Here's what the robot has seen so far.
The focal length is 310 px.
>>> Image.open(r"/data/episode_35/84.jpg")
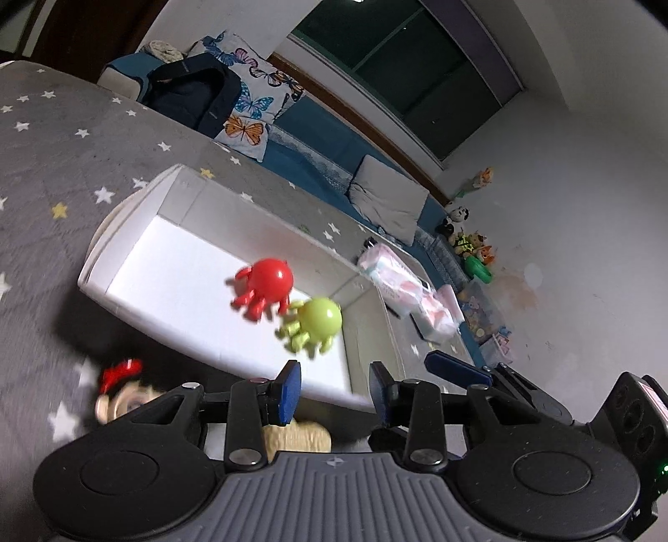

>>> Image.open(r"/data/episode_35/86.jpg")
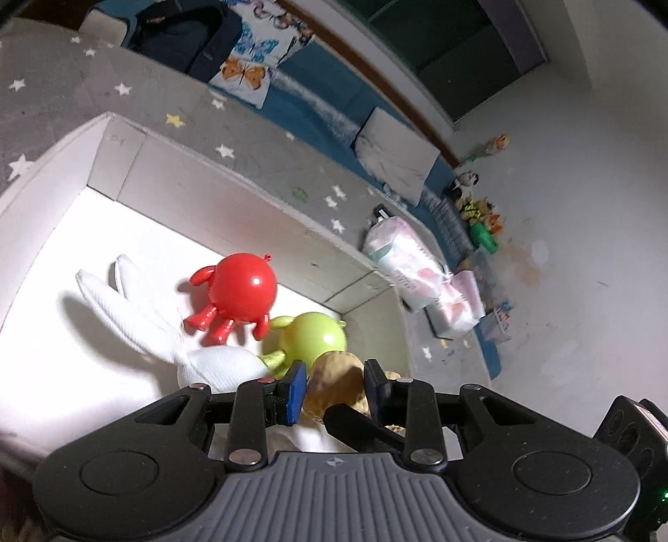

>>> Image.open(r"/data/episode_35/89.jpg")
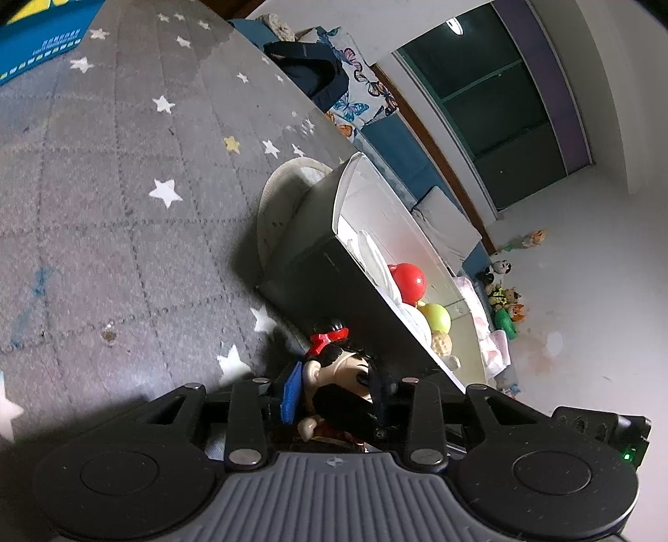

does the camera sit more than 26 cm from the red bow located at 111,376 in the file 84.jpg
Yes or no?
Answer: No
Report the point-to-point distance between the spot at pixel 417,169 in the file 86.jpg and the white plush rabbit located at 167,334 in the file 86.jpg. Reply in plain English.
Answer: Around 209.3 cm, point to point.
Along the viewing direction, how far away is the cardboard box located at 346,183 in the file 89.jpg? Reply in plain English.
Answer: I'd estimate 22.4 cm.
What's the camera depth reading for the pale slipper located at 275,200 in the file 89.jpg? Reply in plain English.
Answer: Estimated at 27.3 cm.
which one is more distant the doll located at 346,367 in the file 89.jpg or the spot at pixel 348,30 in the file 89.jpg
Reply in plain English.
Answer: I think the spot at pixel 348,30 in the file 89.jpg.
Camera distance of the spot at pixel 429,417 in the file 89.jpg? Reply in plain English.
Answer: Roughly 7.7 cm.
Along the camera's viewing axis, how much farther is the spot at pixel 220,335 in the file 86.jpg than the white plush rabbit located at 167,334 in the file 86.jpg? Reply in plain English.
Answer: 4.8 cm, approximately.
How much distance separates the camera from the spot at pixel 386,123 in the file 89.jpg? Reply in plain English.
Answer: Looks like 169.1 cm.
